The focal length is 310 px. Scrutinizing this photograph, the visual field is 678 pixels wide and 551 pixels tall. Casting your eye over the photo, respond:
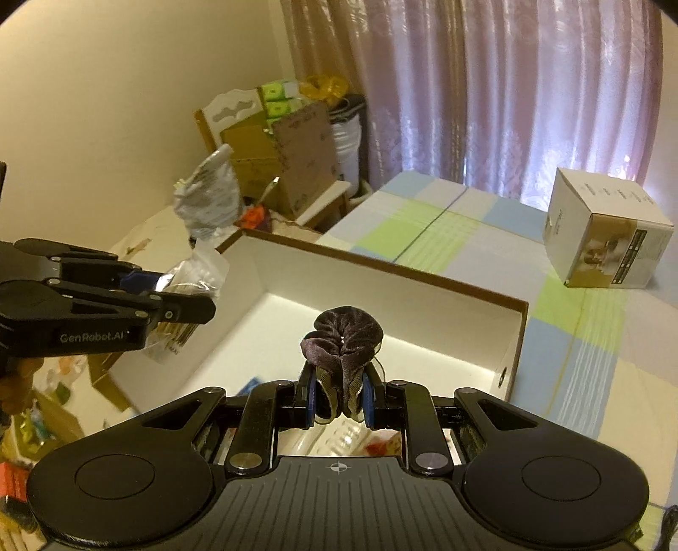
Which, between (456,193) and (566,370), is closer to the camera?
(566,370)

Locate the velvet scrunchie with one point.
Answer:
[345,339]

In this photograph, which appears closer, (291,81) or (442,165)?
(291,81)

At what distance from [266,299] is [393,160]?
1.433m

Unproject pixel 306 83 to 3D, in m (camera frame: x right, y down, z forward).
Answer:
(-0.137, -0.951, 1.196)

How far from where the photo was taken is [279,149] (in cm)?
103.6

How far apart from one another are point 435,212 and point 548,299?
0.265 m

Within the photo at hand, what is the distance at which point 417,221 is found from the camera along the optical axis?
0.544 meters

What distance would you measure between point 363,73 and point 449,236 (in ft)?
4.310

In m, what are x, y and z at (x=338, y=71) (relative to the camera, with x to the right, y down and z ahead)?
(0.010, -1.225, 1.431)

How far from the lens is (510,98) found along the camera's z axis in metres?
1.001

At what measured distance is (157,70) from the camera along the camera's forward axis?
106.8cm

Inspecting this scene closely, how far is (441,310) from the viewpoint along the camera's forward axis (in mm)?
304

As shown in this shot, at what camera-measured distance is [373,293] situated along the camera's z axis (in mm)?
343

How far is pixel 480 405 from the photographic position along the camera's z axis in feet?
0.263

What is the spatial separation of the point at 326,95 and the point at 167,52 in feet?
2.834

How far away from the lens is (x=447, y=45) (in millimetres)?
971

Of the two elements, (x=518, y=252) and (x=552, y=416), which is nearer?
(x=552, y=416)
